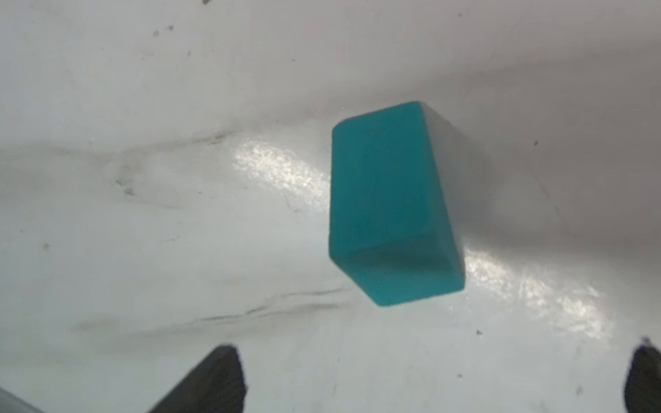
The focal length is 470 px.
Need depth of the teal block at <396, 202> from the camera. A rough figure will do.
0.13 meters.
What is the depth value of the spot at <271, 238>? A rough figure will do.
0.17 meters.
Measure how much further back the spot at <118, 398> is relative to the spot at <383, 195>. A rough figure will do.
0.09 meters.
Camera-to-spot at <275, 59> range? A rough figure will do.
0.15 meters.
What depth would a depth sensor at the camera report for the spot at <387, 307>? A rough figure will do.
0.16 meters.
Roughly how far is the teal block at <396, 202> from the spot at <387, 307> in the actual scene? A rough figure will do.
0.05 meters.
